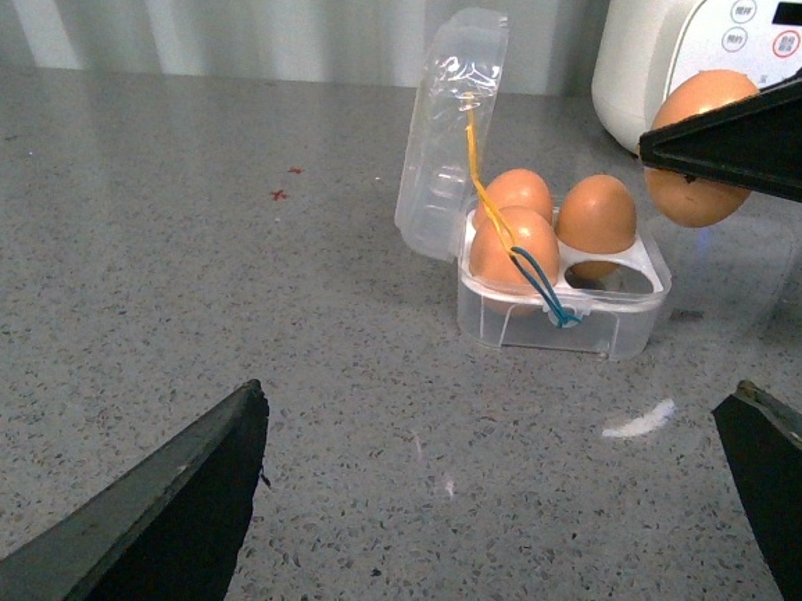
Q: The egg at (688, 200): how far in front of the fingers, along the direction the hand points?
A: 0.113m
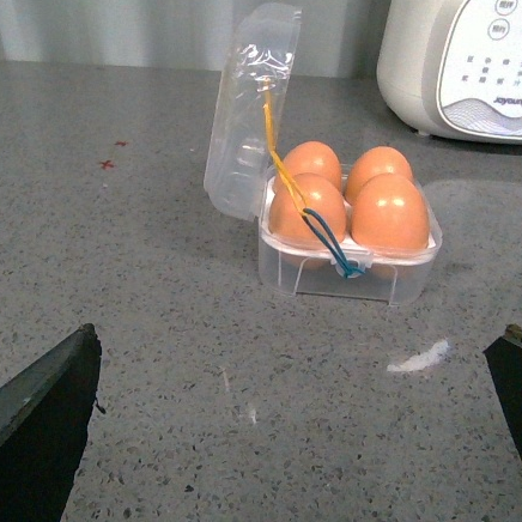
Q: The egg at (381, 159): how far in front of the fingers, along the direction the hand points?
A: 0.194m
